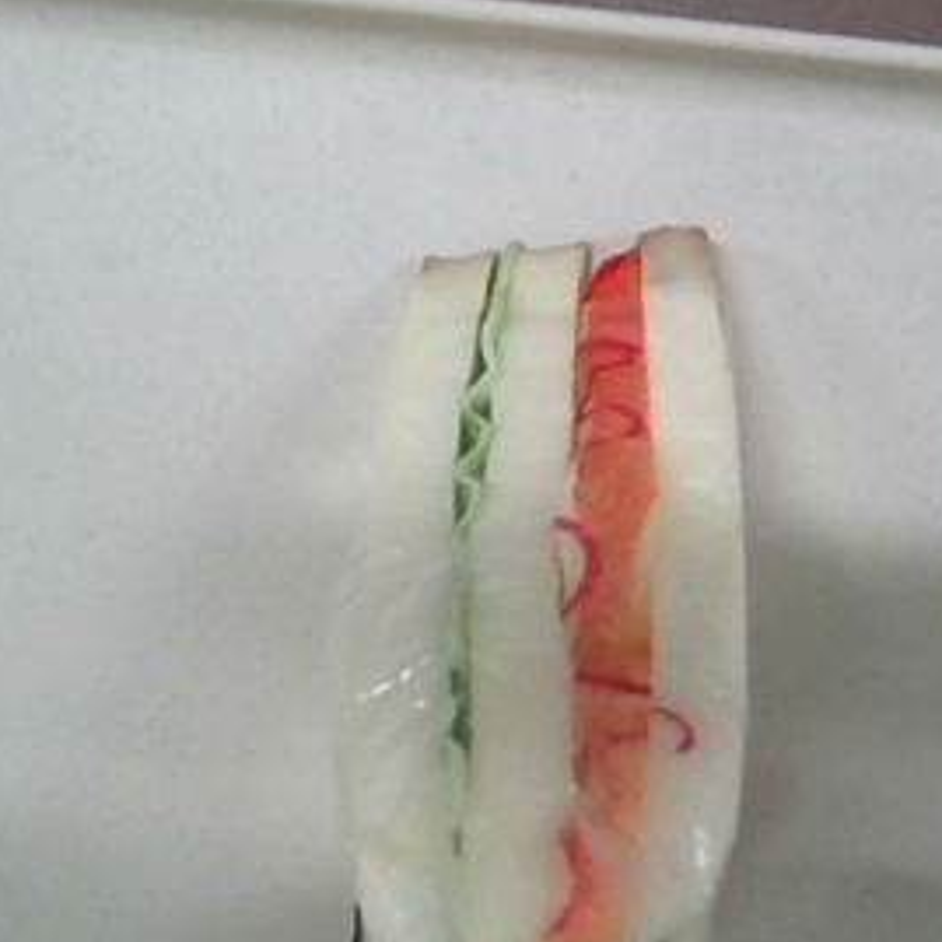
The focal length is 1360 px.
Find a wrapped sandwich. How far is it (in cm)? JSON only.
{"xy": [562, 618], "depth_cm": 15.8}
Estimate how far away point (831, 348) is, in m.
0.219
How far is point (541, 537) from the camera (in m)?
0.160
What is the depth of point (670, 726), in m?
0.157
